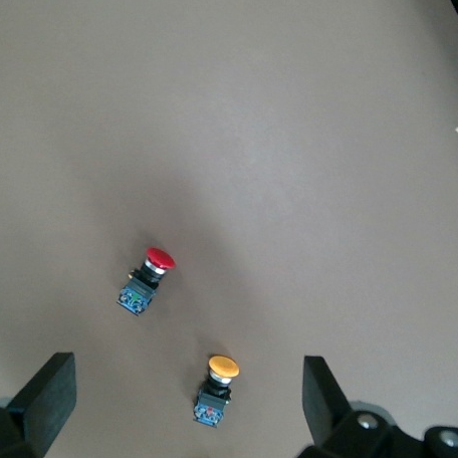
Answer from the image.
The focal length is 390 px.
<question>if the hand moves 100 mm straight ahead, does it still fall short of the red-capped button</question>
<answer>yes</answer>
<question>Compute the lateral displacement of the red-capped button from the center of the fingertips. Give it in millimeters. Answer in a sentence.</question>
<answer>I'd say 57 mm left.</answer>
